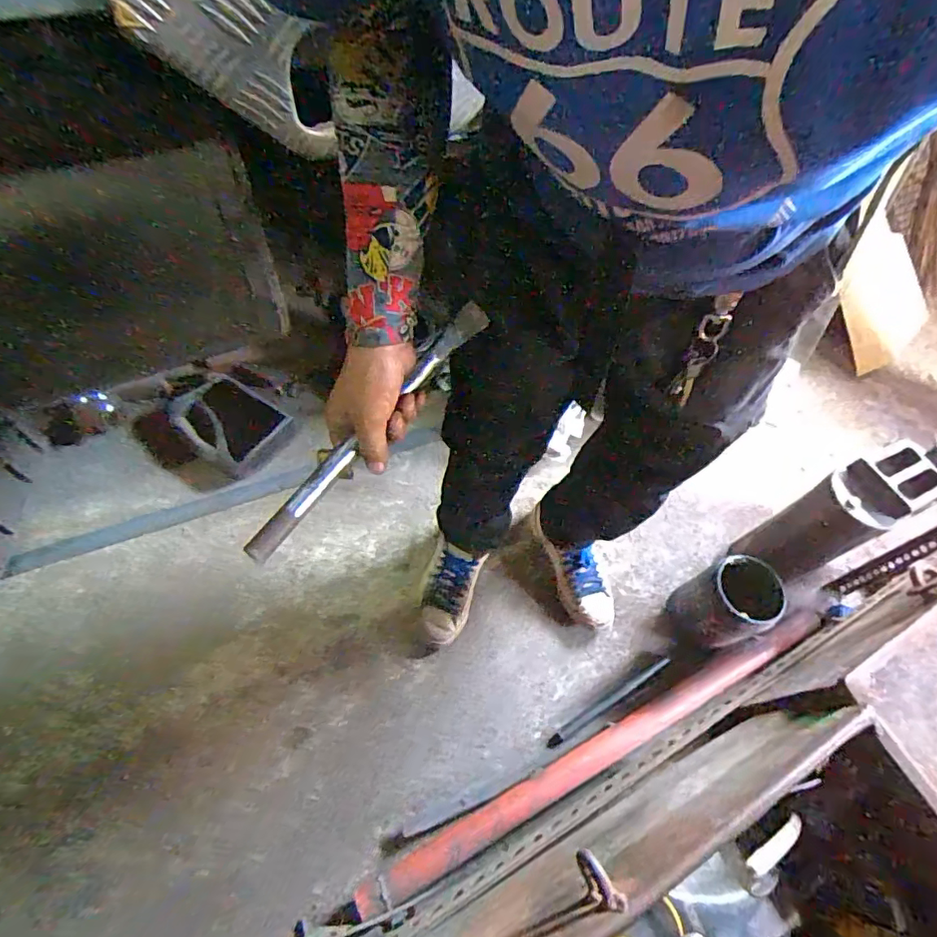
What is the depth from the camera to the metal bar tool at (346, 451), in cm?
47.8
